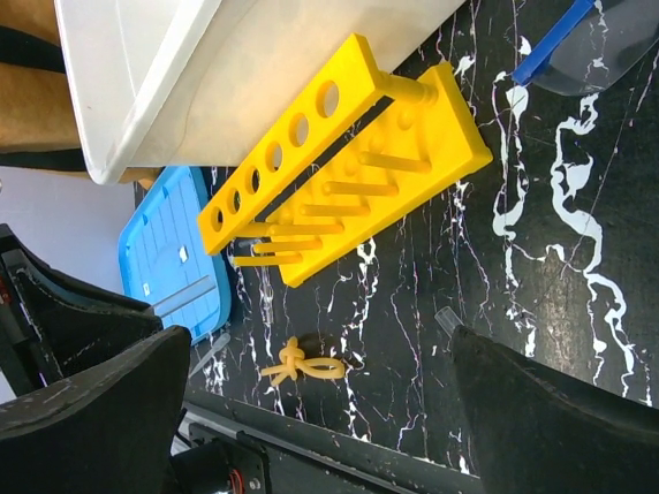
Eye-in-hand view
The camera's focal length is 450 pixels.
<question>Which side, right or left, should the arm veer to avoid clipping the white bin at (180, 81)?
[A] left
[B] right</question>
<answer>[B] right</answer>
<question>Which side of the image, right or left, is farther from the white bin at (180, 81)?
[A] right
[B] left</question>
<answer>[A] right</answer>
